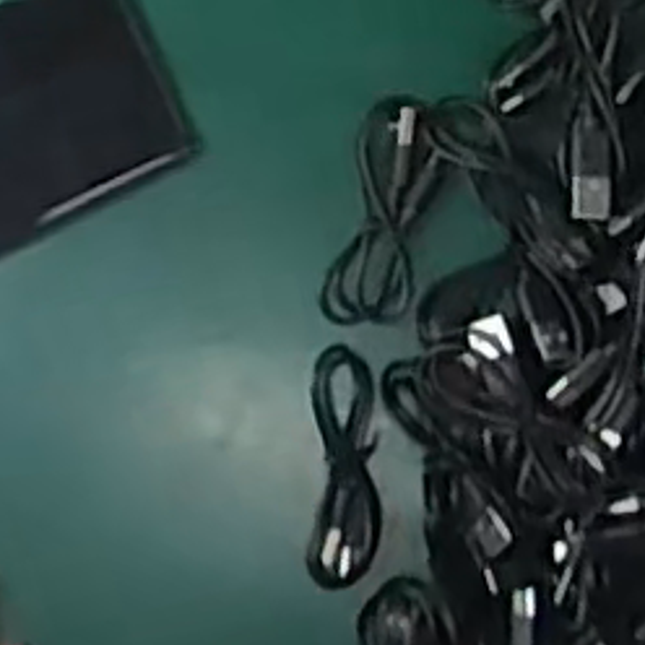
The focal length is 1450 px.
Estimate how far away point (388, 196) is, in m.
0.476
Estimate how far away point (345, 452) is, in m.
0.481
